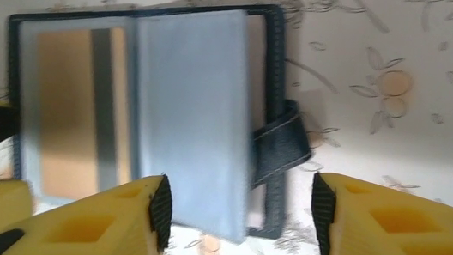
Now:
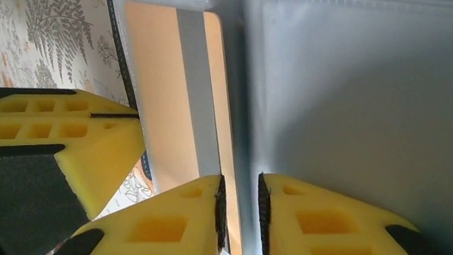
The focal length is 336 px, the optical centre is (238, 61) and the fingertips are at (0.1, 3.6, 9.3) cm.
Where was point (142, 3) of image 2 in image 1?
[56, 30]
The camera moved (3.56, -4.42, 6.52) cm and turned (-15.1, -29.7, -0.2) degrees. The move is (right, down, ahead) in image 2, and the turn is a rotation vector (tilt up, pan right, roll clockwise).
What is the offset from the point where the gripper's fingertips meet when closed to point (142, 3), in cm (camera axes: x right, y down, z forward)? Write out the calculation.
In image 1: (56, 30)
Lens distortion: small
Corrected for the turn = (56, 30) rotated by (15.1, 29.7, 0.2) degrees = (242, -56)
Parallax in x = 242 - 142 = 100 px
Pixels from centre = 242 - 238 = 4 px
Depth = (focal length · move right - pixels from centre · move ahead) / parallax = (336 · 3.56 - 4 · 6.52) / 100 = (1196.16 - 26.08) / 100 = 1170.08 / 100 = 11.7 cm
Right of the camera = (x - centre x) · depth / focal length = (142 - 238) · 11.7 / 336 = -3.3 cm
Down from the camera = (y - centre y) · depth / focal length = (3 - 61) · 11.7 / 336 = -2.0 cm
From the fingertips = (right, down, depth) - fingertips = (-3.3, -2.0, 11.7) - (0.1, 3.6, 9.3) = (-3.4, -5.6, 2.4) cm
Would the fingertips close on that exact spot? no
